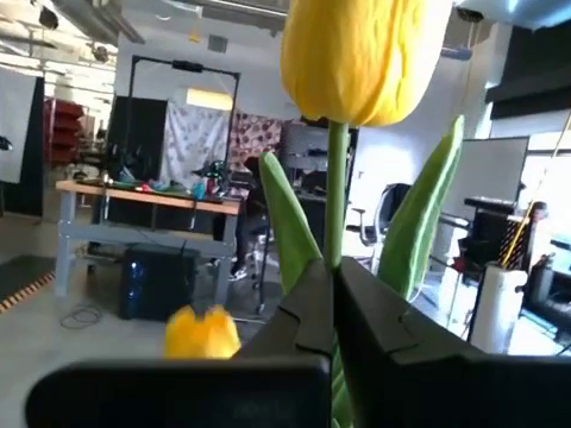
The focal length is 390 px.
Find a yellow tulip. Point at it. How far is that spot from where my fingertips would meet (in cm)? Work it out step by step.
Where the fingertips would meet: at (324, 276), depth ≈ 10.9 cm
Yellow tulip: at (362, 54), depth ≈ 8.9 cm
Forward = object depth - fingertip depth = 8.9 - 10.9 = -2.0 cm
Right of the fingertips ≈ 0.7 cm
Down from the fingertips ≈ -5.5 cm
Total distance = √(forward² + right² + down²) = √((-2.0)² + 0.7² + (-5.5)²) = 5.9 cm
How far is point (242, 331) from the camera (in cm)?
268.3
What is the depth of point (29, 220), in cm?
457.3
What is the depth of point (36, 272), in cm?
308.7
